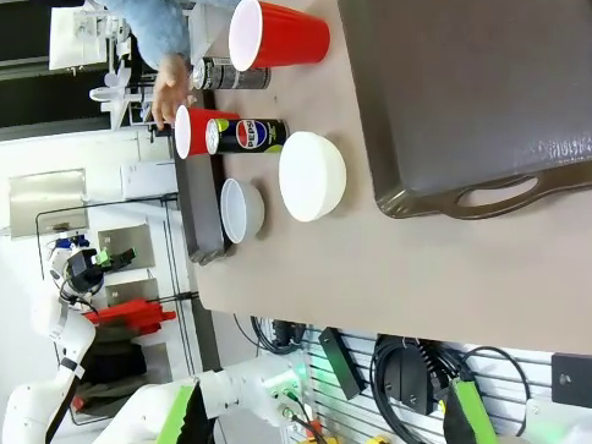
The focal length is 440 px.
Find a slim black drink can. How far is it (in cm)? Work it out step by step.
Pixel: (230, 136)
Edges: (247, 120), (247, 153)
Apparent span = 153 - 120 = 33 px
Physical span: about 4.8 cm
Depth = focal length * physical span / apparent span = 440 * 4.8 / 33 = 64.0 cm
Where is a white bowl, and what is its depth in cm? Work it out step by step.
Pixel: (311, 175)
Edges: (313, 133), (313, 220)
Apparent span = 220 - 133 = 87 px
Physical span: about 10.9 cm
Depth = focal length * physical span / apparent span = 440 * 10.9 / 87 = 55.1 cm
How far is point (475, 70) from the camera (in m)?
0.351
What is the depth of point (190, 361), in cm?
406.5
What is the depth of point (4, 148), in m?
2.952
